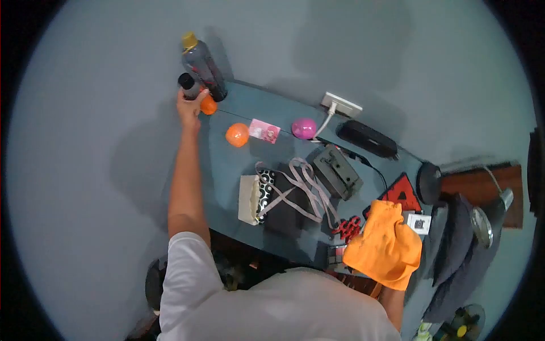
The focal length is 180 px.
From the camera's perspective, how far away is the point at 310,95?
1.709ft

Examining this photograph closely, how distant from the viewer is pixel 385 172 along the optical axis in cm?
54.4

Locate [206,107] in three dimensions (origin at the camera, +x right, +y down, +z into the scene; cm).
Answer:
(-21.5, -20.2, 49.2)

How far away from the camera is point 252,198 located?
1.420 ft

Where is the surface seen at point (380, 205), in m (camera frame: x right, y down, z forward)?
(0.196, 0.062, 0.278)

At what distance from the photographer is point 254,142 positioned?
52.3cm

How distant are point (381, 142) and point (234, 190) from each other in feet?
1.578

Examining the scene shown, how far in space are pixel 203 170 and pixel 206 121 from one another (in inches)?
6.32

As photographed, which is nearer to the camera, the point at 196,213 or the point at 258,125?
the point at 196,213

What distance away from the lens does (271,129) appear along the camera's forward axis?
52.8 cm

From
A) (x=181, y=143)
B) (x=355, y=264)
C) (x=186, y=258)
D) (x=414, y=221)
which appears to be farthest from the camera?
(x=414, y=221)

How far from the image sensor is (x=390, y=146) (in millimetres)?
465

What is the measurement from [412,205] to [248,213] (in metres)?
0.582

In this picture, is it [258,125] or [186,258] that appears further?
[258,125]

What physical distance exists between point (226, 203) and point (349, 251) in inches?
14.30

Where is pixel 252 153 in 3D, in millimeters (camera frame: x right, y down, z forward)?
(-66, -56, 522)

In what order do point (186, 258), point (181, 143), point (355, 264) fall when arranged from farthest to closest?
point (181, 143)
point (355, 264)
point (186, 258)

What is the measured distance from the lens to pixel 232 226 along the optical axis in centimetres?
49.9

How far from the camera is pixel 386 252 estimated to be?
27.1cm

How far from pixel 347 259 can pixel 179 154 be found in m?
0.422

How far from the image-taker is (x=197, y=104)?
392 millimetres

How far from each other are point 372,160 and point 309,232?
0.318 meters
